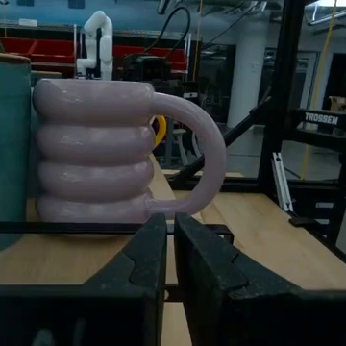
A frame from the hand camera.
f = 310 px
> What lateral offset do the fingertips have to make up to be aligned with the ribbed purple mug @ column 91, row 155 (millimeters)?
left: 44mm
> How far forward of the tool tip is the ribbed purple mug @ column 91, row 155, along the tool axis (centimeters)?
8.7cm
